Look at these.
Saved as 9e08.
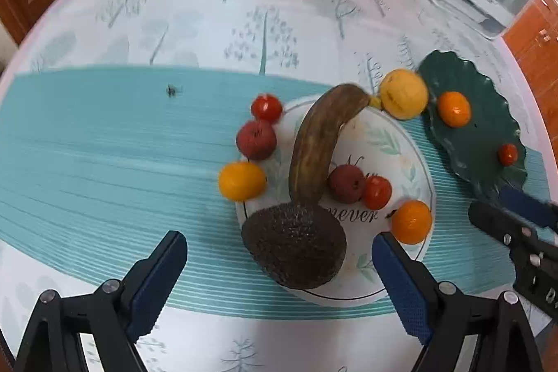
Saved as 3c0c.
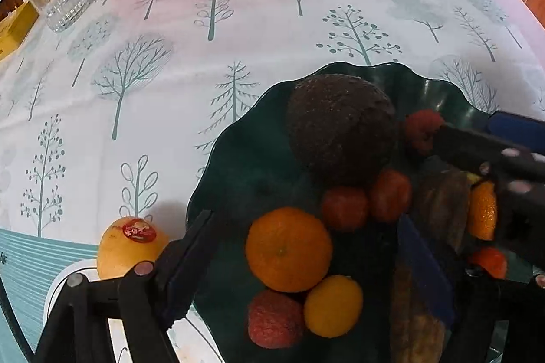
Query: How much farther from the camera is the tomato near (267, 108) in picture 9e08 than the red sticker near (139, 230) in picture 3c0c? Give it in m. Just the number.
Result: 0.095
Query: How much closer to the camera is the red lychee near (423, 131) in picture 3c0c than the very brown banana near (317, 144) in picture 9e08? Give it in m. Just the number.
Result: 0.036
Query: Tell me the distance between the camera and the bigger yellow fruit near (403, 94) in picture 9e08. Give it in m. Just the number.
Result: 0.220
